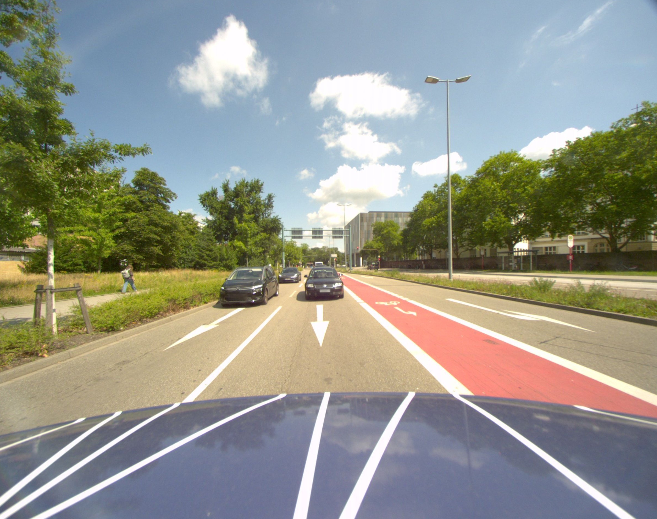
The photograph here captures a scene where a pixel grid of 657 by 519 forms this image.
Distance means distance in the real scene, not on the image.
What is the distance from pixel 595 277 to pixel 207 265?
139 feet

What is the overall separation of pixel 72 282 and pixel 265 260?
121 ft

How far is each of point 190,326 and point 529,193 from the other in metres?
37.9

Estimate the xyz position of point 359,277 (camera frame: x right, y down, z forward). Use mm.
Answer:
(3379, 2012, 27528)

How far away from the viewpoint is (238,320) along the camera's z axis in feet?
25.8

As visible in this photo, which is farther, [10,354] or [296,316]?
[296,316]

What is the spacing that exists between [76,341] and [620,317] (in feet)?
40.5

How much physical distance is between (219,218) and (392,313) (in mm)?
44894

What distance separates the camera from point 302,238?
4016 cm

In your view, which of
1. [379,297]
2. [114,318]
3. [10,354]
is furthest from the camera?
[379,297]

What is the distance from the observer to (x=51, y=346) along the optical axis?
176 inches

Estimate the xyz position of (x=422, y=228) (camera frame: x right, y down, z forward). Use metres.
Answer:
(17.10, -5.58, 45.67)

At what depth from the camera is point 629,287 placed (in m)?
13.9

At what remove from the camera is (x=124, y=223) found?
23435 millimetres

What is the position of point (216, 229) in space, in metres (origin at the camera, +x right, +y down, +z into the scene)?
(-19.69, -5.23, 44.23)

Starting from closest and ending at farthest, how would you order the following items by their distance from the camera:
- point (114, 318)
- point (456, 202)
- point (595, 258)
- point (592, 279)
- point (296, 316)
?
1. point (114, 318)
2. point (296, 316)
3. point (592, 279)
4. point (595, 258)
5. point (456, 202)

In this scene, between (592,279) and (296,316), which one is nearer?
(296,316)

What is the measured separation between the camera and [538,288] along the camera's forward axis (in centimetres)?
900

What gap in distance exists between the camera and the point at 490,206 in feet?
119

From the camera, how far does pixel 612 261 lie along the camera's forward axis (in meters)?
29.1

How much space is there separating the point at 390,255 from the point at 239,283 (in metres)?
74.0

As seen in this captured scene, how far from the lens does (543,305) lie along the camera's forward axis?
7.59 m

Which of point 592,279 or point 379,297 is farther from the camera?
point 592,279
